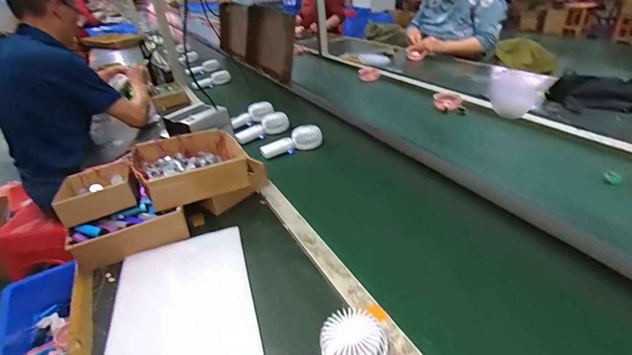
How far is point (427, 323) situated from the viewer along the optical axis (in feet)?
2.14

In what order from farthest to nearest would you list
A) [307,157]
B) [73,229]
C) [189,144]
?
1. [307,157]
2. [189,144]
3. [73,229]

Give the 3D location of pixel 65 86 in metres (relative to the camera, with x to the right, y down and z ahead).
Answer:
(-0.725, -0.262, 1.040)

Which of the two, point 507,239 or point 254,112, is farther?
point 254,112

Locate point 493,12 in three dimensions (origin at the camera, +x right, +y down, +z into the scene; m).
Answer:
(0.784, -0.732, 1.592)

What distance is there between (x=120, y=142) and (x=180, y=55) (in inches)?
43.14

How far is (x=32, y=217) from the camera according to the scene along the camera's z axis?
3.952 feet

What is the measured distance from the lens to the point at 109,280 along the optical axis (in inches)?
25.45

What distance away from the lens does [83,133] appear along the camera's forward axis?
110.9 centimetres

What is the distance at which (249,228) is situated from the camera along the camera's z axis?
0.73m

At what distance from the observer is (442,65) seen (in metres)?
1.70

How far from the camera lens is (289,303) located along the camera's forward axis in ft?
1.85

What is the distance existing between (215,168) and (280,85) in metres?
0.94

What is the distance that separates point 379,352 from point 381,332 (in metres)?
0.02

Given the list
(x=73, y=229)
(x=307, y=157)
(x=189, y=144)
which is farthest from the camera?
(x=307, y=157)

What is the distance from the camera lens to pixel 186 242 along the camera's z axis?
69.7 centimetres

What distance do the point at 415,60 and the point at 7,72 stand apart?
1466mm

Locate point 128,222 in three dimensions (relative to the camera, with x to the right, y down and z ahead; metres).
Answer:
(-0.357, 0.086, 0.685)

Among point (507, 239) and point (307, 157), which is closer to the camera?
point (507, 239)

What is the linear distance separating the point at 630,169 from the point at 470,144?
0.37 metres

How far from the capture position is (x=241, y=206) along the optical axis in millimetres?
798

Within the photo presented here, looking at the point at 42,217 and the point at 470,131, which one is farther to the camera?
the point at 42,217

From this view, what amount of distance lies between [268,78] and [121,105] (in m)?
0.70
